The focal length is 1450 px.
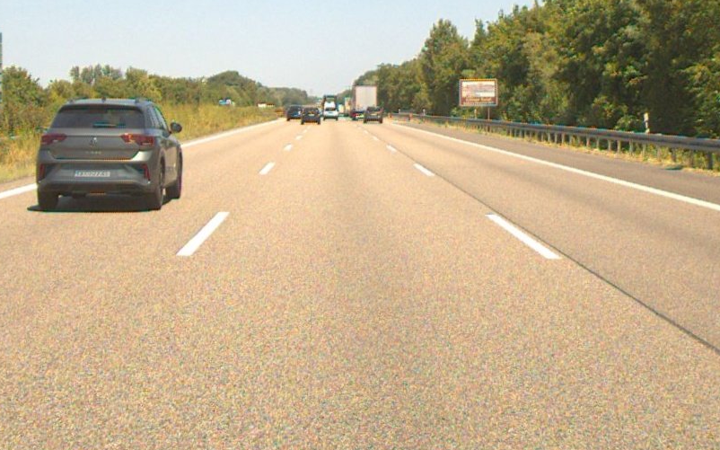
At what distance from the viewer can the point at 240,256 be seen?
14.7 metres

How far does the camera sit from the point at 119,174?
60.5ft

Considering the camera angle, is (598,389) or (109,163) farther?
(109,163)

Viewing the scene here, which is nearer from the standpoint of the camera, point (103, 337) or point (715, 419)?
point (715, 419)

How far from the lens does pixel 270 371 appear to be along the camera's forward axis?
328 inches

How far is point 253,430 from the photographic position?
7.00 m

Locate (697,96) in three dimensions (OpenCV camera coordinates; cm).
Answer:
(1232, -447, 5272)

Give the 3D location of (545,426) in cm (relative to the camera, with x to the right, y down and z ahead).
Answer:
(89, 92, 709)

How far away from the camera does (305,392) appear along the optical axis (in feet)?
25.6

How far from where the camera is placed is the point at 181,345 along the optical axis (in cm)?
927

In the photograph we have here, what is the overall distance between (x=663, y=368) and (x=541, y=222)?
10.5 metres

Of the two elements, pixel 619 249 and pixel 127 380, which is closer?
pixel 127 380

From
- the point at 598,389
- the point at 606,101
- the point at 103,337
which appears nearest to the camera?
the point at 598,389

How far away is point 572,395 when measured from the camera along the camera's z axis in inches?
305

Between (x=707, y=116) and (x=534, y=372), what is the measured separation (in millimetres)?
43722

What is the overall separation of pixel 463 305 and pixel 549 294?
1.15 meters

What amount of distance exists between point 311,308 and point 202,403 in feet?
11.5

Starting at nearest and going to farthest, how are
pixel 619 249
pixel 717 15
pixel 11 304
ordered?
pixel 11 304
pixel 619 249
pixel 717 15

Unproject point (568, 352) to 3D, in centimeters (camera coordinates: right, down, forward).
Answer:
(130, 75, 912)

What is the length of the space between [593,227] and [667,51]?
3761cm

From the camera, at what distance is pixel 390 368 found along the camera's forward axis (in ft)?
27.8

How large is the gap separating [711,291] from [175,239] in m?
6.54

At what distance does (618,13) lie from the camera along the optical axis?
67.0 metres
